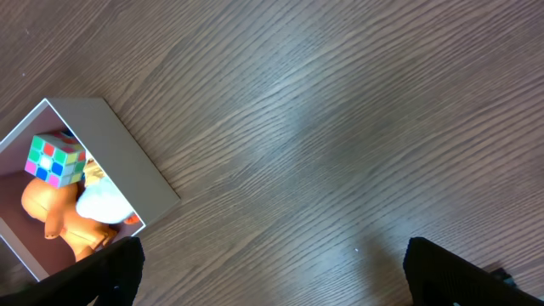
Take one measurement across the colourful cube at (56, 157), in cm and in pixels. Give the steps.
Physical span ≈ 7.7 cm
Edges: (50, 183), (64, 131)
Span in pixels = √((64 - 50)² + (183 - 131)²) = 54 px
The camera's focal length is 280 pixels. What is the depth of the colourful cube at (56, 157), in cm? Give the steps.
Depth = focal length · physical span / span in pixels = 280 · 7.7 / 54 = 39.9 cm
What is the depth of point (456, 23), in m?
0.32
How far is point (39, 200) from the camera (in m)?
0.39
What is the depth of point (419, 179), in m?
0.36
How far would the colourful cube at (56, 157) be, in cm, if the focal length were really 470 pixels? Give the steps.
Depth = focal length · physical span / span in pixels = 470 · 7.7 / 54 = 67.0 cm
